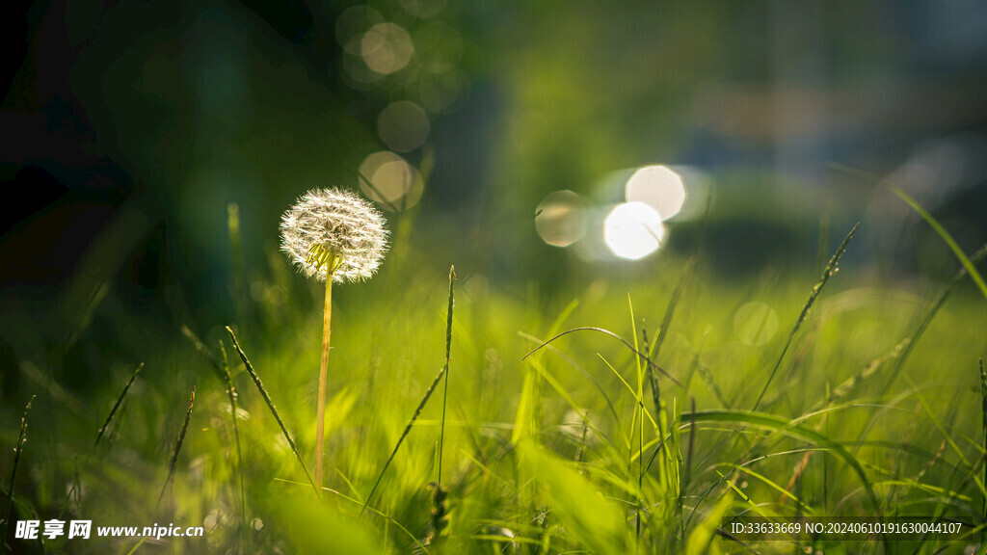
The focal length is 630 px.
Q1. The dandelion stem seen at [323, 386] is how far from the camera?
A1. The distance between the lens and the dandelion stem seen at [323, 386] is 9.6 inches.

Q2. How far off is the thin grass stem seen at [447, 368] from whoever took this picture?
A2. The thin grass stem seen at [447, 368] lies at roughly 9.5 inches from the camera.

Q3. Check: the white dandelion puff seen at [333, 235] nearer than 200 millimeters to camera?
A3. No

